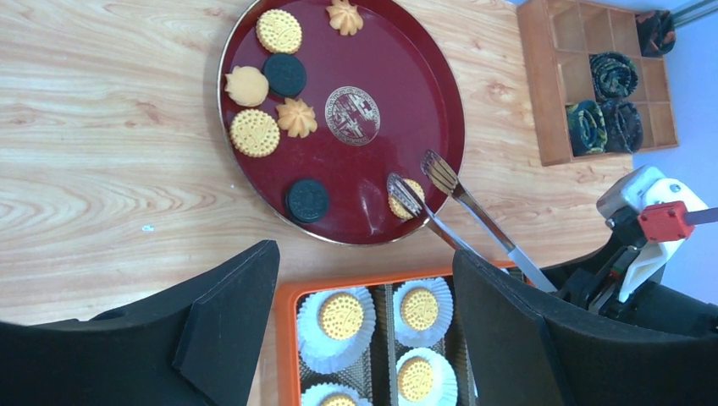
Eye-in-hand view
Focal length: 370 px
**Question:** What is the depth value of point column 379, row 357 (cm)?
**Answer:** 38.9

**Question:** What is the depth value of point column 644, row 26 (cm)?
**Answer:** 66.0

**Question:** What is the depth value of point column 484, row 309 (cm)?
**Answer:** 10.8

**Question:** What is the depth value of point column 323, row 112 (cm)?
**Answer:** 40.8

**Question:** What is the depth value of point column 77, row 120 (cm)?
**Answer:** 30.7

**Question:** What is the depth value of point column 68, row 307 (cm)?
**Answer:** 29.4

